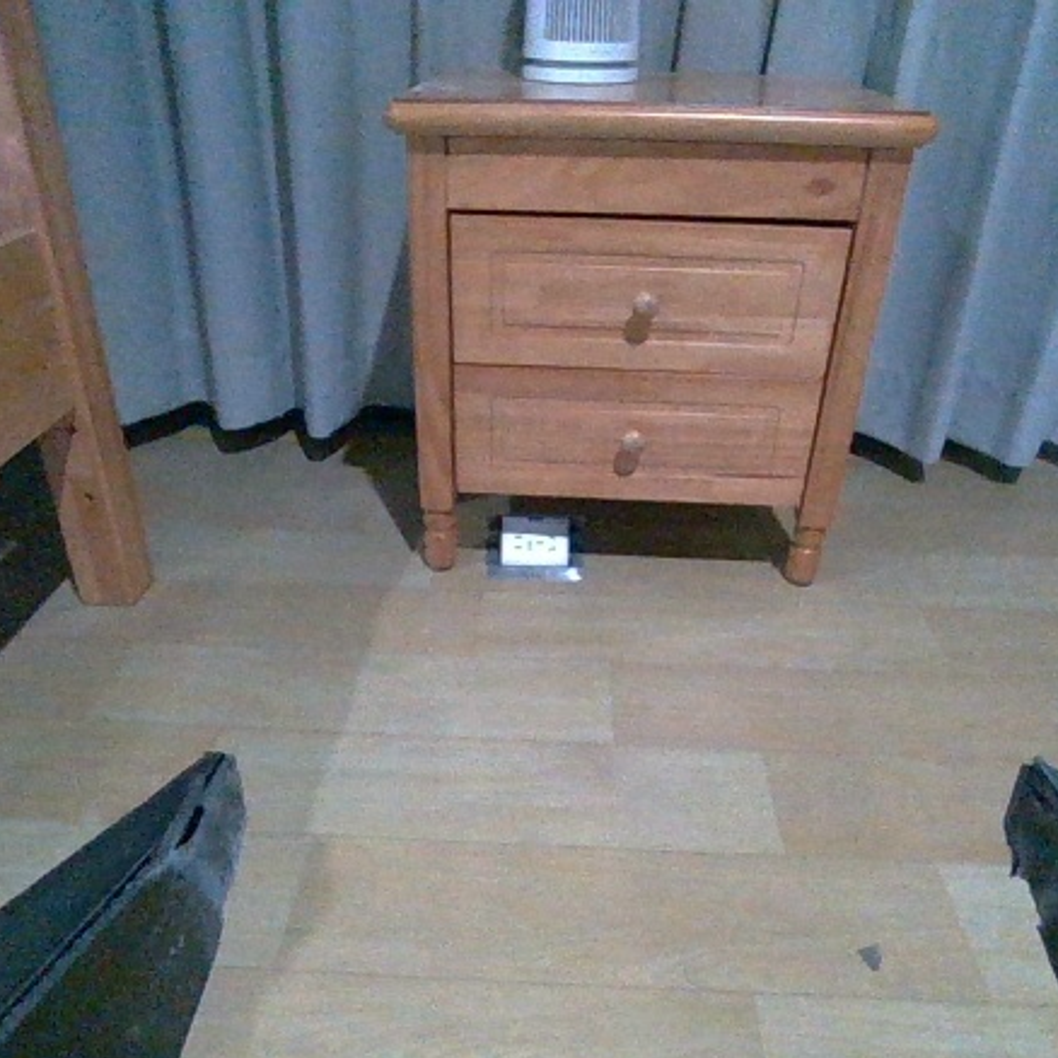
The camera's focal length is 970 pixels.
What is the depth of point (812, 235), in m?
0.872
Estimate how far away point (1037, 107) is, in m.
1.035
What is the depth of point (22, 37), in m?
0.756
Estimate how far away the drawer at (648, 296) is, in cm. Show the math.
Real size ~ 36.3 cm
Opposite edges: (452, 287), (838, 305)
Size in pixels = sqrt((838 - 452)**2 + (305 - 287)**2) = 386 px
Depth = focal length * real size / size in pixels = 970 * 36.3 / 386 = 91.2 cm
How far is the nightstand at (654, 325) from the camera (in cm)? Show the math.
Real size ~ 43.5 cm
Opposite edges: (413, 315), (871, 334)
Size in pixels = sqrt((871 - 413)**2 + (334 - 315)**2) = 458 px
Depth = focal length * real size / size in pixels = 970 * 43.5 / 458 = 92.1 cm
